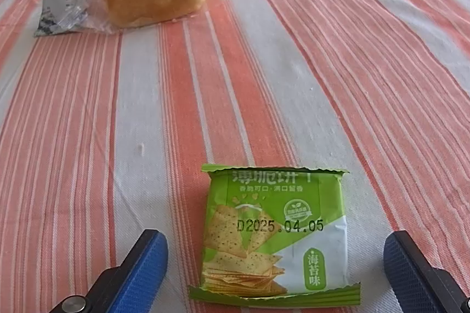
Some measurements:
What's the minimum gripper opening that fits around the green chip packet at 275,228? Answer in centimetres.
4.9 cm
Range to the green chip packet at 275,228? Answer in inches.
4.5 in
